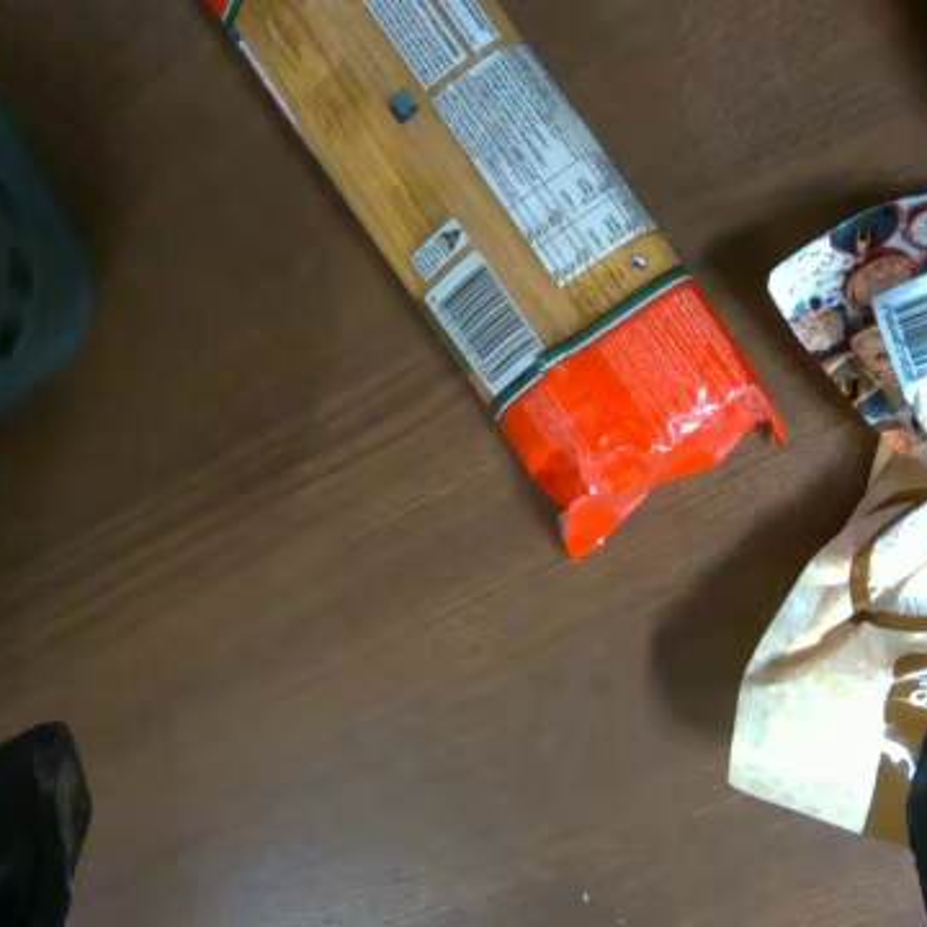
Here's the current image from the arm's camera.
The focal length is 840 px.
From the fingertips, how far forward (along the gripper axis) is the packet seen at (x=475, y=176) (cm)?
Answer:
Still 22.9 centimeters.
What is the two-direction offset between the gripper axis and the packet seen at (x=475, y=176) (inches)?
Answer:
It's 0.4 inches left and 1.6 inches up in the gripper's frame.
